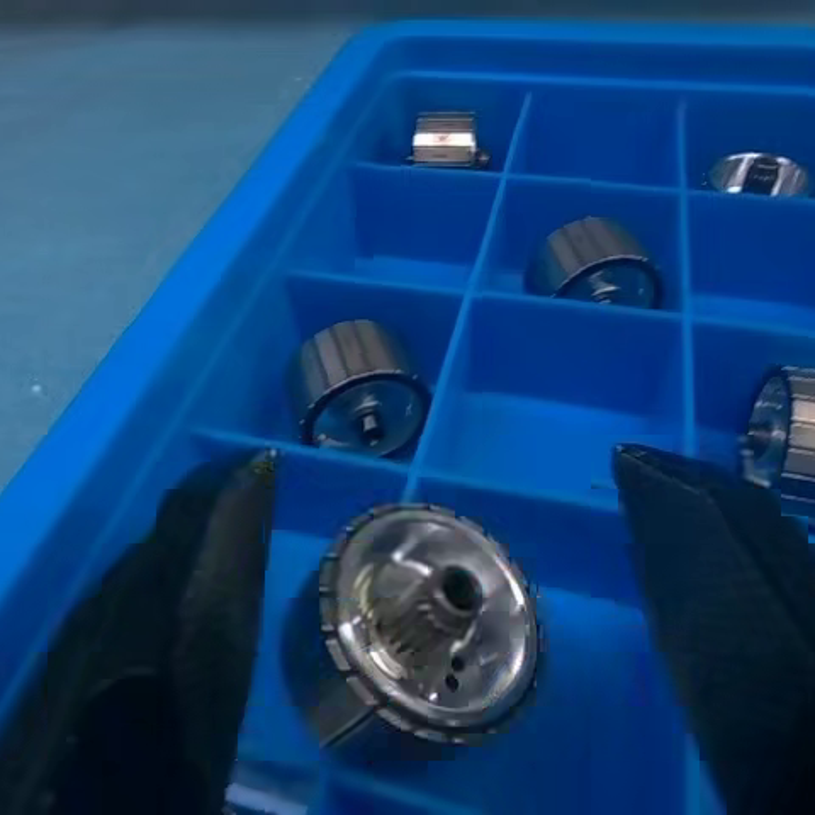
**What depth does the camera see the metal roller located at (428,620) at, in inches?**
roughly 4.4 in

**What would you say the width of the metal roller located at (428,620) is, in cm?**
roughly 4.4 cm

